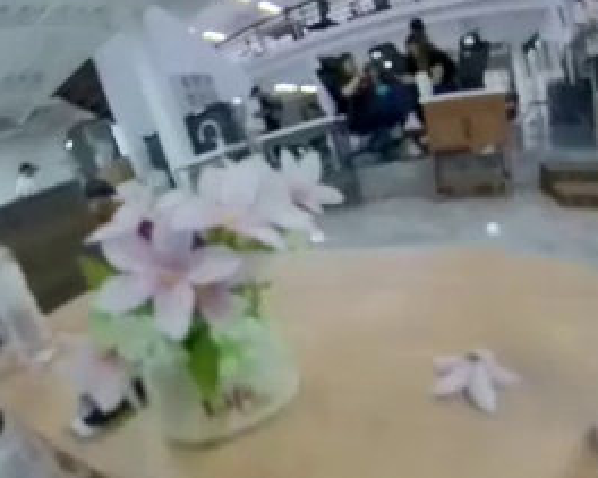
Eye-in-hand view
Locate a loose blossom and estimate the distance from the camera (meters).
[474, 374], 0.254 m
Please tell me the depth of point [476, 159] as seen from the camera. Reply in plain English.
Looks like 2.846 m.
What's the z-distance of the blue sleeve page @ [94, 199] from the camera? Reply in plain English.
I don't see the blue sleeve page anywhere in the frame.
Give the depth of point [232, 268] relative to the camera. Reply in plain English.
The depth is 0.172 m.
